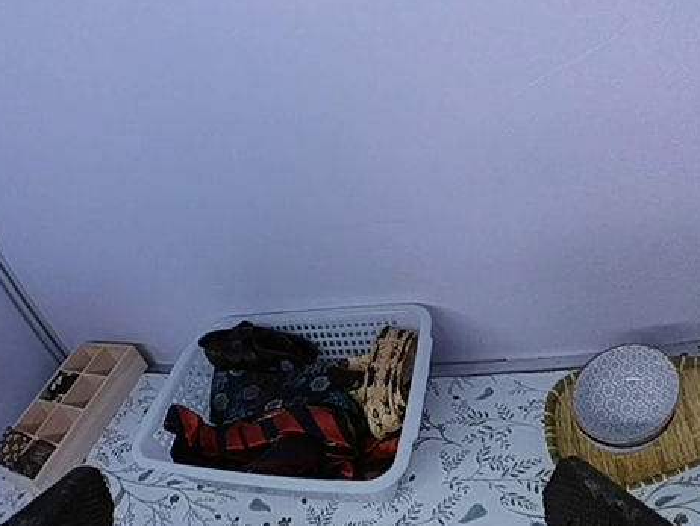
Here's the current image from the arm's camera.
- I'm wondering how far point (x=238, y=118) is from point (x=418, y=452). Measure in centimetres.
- It comes to 44.1 centimetres.
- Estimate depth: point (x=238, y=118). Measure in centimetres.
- Maybe 55.7 centimetres.
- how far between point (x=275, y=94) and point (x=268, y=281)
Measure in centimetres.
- 26.7 centimetres
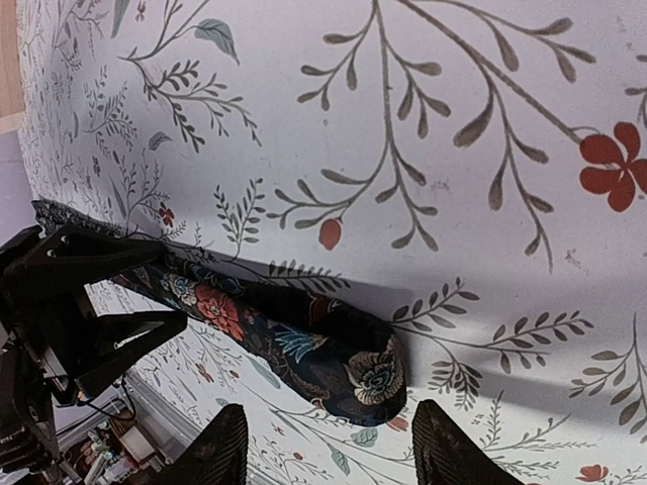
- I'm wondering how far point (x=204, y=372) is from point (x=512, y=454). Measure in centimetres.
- It comes to 20.0 centimetres.
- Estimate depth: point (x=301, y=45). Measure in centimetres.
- Maybe 8.4 centimetres.
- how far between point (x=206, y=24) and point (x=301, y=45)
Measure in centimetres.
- 4.5 centimetres
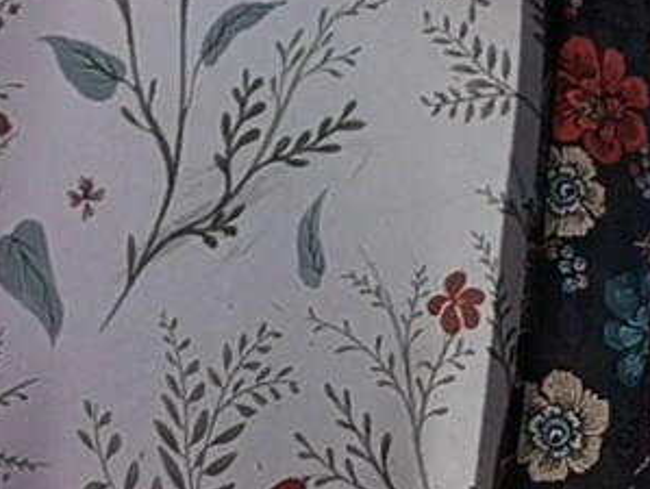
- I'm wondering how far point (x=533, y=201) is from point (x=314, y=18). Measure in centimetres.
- It comes to 7.8 centimetres.
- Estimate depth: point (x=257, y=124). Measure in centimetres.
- Maybe 19.4 centimetres.
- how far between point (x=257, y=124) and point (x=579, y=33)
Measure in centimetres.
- 8.6 centimetres
